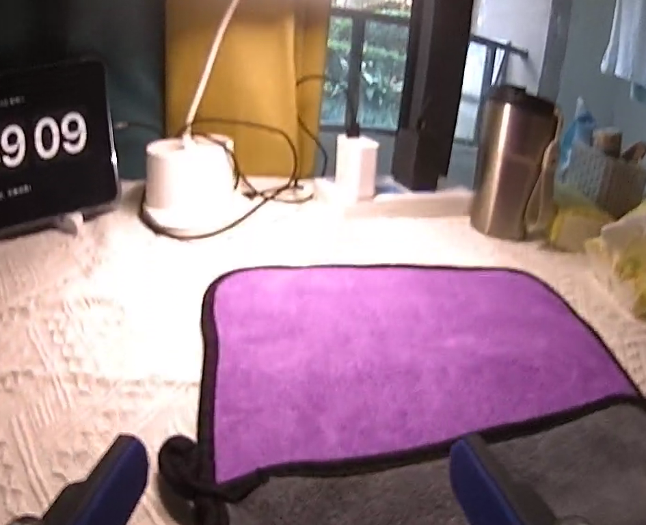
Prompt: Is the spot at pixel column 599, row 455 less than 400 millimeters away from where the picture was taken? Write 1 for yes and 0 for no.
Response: 1

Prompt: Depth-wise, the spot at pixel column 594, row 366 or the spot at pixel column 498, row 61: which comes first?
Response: spot at pixel column 594, row 366

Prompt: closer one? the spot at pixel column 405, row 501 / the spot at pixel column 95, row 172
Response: spot at pixel column 405, row 501

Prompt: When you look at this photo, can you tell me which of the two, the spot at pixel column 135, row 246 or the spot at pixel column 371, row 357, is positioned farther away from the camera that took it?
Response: spot at pixel column 135, row 246

